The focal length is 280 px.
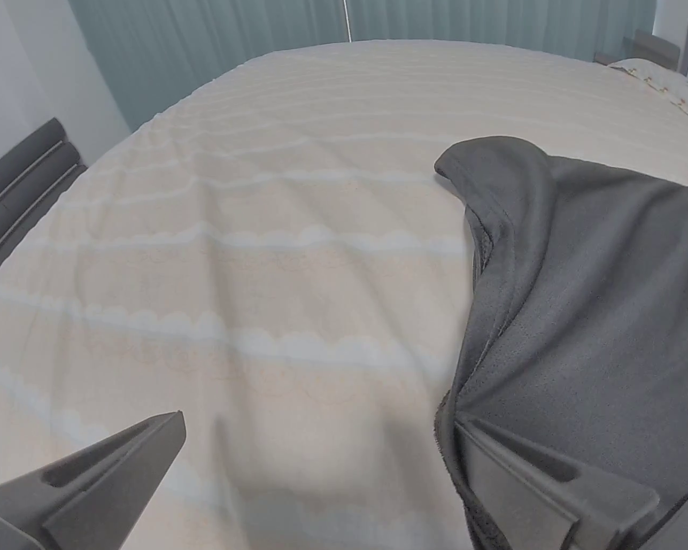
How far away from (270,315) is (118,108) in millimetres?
2360

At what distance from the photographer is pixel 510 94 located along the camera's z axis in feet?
1.21

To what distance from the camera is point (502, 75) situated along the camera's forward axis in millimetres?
451

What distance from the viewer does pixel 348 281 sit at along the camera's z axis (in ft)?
0.52

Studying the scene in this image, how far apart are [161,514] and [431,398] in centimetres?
13.3

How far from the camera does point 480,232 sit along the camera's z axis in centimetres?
16.6

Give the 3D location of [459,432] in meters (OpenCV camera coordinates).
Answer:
(0.039, 0.051, 0.081)

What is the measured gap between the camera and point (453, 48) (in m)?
0.65

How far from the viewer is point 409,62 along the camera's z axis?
1.736ft

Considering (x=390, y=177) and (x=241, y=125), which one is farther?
(x=241, y=125)

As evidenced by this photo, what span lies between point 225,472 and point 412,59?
0.78 metres

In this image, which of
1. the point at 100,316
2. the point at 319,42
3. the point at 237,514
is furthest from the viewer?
the point at 319,42

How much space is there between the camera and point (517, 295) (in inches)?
5.09

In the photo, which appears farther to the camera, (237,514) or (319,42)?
(319,42)

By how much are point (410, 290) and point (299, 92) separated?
441 mm

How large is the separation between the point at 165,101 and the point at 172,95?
0.261ft

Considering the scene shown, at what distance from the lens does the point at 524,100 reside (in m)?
0.35

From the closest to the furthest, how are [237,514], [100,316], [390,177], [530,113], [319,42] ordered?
[237,514] < [100,316] < [390,177] < [530,113] < [319,42]

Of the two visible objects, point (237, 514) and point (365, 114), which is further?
point (365, 114)

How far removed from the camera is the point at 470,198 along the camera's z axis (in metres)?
0.18

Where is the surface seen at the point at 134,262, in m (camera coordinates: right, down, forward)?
(-0.167, -0.011, 0.185)

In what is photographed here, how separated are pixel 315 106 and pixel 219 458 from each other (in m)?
0.42

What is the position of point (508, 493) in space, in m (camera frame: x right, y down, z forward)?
(0.044, 0.055, 0.054)
